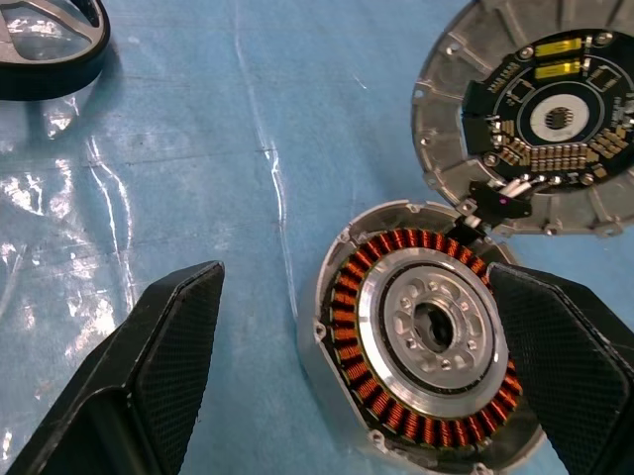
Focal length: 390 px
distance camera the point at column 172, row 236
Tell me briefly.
About 149 mm from the camera.

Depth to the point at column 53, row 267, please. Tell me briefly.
127 mm from the camera.

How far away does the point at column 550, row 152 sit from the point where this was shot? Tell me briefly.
Somewhere near 133 mm.

